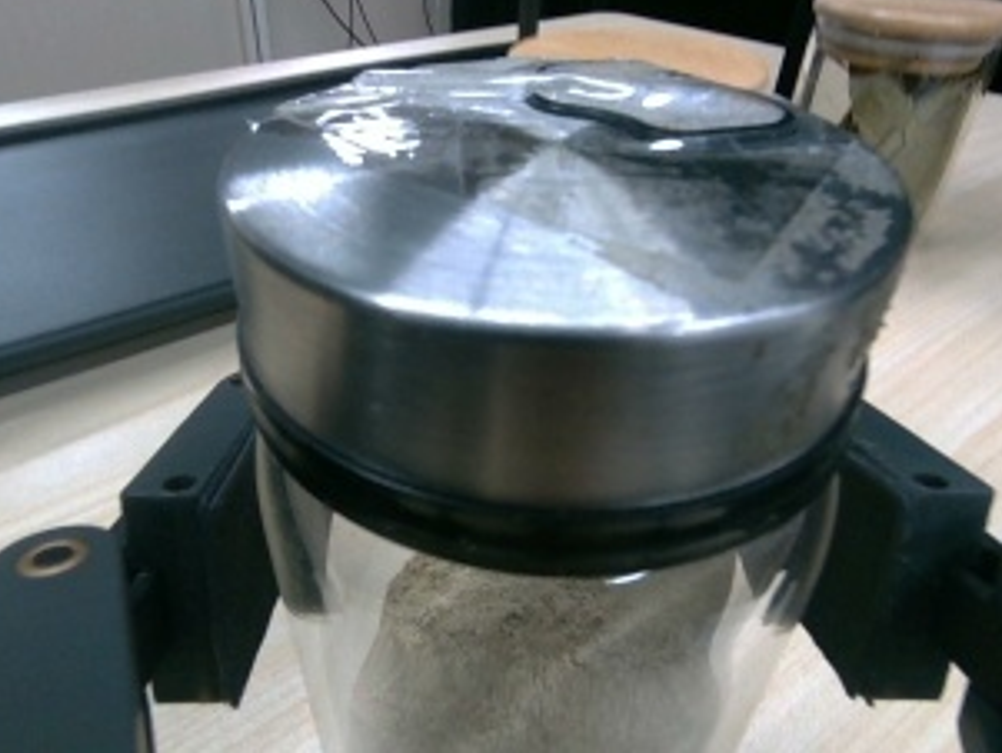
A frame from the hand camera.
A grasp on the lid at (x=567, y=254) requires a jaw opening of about 1.7 inches.
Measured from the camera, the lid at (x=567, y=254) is 1.8 inches away.
